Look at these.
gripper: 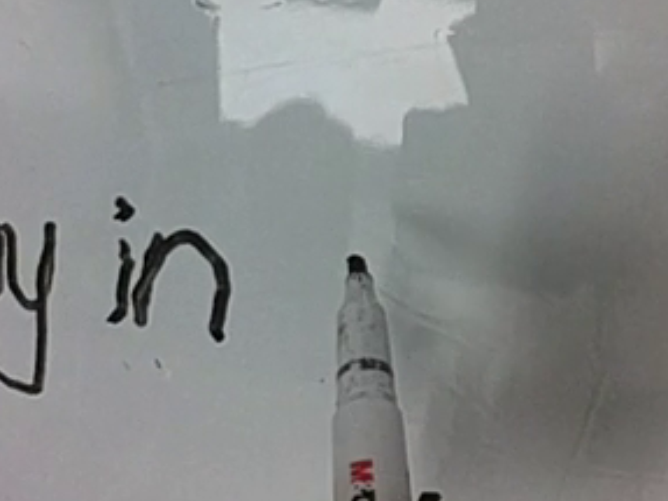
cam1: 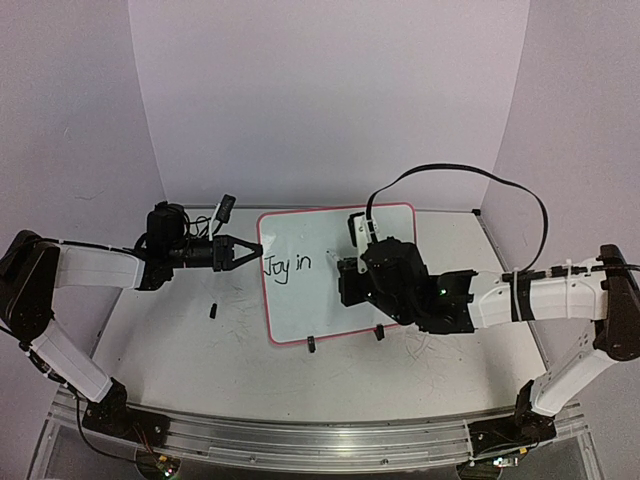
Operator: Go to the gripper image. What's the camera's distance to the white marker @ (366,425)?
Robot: The depth is 10.9 cm.
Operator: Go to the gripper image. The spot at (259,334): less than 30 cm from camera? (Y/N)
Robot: Y
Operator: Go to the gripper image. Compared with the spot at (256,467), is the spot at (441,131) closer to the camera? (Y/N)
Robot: Y
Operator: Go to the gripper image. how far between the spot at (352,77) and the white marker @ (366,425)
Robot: Roughly 7.7 cm in a straight line.
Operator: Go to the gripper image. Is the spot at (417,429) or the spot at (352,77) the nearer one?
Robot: The spot at (352,77) is closest.
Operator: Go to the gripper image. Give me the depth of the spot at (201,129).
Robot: I'd say 17.0 cm.
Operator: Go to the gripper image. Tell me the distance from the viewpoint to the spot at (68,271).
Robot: Its depth is about 19.0 cm.
